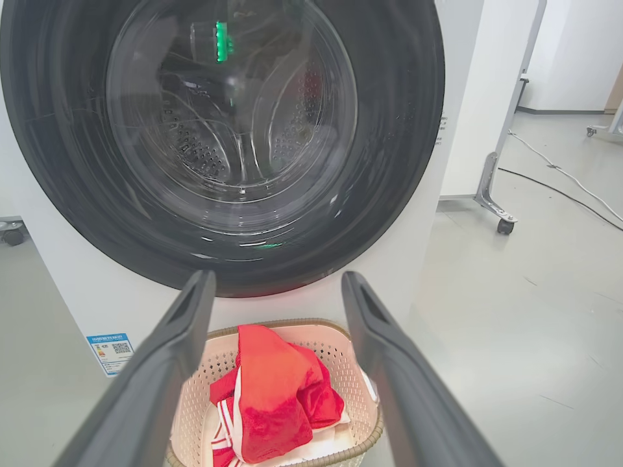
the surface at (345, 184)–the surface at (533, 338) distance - 0.61 m
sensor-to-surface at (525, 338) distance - 0.71 m
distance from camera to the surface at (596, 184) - 1.56 m
